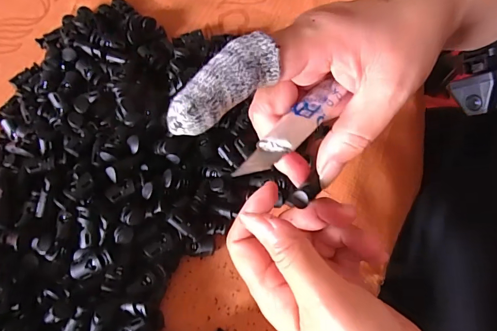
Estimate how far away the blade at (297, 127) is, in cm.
17.7
